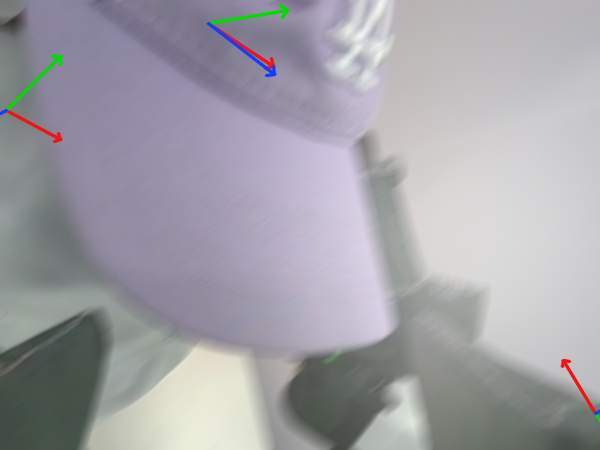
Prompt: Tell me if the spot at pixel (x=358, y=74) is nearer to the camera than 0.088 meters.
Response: No

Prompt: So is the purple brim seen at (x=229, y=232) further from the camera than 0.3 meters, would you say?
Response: No

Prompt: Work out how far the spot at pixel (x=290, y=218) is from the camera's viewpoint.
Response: Approximately 0.165 meters

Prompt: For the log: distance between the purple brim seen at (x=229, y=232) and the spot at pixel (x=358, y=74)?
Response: Approximately 0.069 meters

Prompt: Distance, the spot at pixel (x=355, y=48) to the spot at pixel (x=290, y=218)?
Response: Approximately 0.058 meters

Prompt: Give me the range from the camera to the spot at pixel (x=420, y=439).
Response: Approximately 0.391 meters

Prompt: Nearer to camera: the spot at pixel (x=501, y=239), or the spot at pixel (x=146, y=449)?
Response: The spot at pixel (x=146, y=449)

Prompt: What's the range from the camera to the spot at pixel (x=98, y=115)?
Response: Approximately 0.150 meters

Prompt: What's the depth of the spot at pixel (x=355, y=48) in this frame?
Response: Approximately 0.178 meters

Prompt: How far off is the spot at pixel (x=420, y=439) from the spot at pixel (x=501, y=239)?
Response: Approximately 0.423 meters

